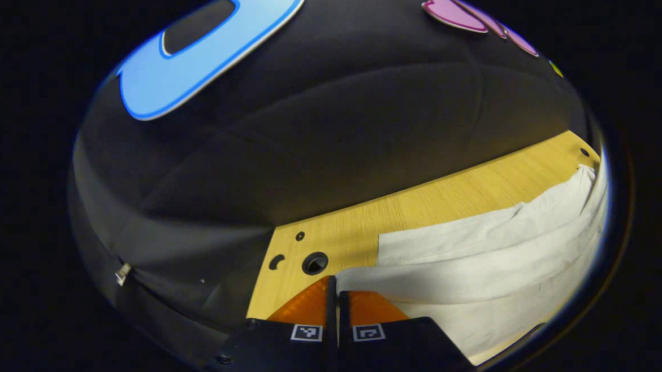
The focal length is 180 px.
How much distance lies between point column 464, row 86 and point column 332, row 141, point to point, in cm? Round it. Roughly 19 cm
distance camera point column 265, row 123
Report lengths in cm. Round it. Roughly 19 cm
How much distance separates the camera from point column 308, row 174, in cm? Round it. Roughly 26 cm
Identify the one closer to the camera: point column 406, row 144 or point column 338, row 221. Point column 406, row 144
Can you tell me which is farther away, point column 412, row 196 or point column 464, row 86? Point column 412, row 196
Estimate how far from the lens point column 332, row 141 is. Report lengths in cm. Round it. Roughly 22 cm
